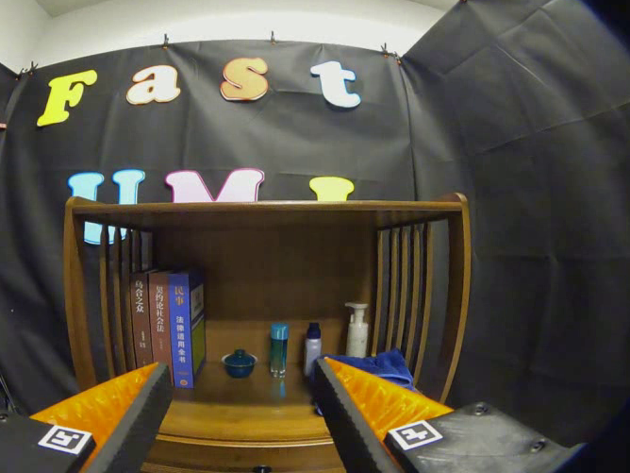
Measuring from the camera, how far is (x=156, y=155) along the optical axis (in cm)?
97.2

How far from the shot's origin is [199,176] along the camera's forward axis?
991 millimetres

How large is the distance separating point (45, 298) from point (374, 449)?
129.0 cm

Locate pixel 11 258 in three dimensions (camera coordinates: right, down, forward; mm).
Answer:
(-1170, 104, 773)

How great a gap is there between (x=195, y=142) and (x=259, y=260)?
613mm

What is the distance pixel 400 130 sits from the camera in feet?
3.830

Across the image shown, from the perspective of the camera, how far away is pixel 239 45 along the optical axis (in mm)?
1093

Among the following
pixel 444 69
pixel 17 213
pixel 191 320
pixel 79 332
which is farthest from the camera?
pixel 444 69

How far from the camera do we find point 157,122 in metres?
0.987

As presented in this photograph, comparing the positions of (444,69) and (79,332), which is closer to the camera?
(79,332)

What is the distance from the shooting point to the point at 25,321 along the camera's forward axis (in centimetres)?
78.1

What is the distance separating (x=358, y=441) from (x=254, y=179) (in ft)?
3.302

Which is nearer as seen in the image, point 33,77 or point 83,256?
point 83,256

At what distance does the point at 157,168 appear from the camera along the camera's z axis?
968 millimetres

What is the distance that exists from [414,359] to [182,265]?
560 mm

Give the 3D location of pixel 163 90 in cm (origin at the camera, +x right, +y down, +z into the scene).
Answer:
(-57.2, -69.1, 100.6)

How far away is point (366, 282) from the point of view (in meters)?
0.752

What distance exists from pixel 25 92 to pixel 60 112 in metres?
0.346

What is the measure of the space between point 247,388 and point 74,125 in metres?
1.275

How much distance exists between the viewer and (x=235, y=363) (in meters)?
0.562

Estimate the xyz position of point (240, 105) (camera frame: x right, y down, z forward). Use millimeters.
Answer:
(-257, -577, 1058)

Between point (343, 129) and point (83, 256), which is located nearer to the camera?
point (83, 256)

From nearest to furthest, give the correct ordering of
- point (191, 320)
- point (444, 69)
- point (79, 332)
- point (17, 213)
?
1. point (79, 332)
2. point (191, 320)
3. point (17, 213)
4. point (444, 69)
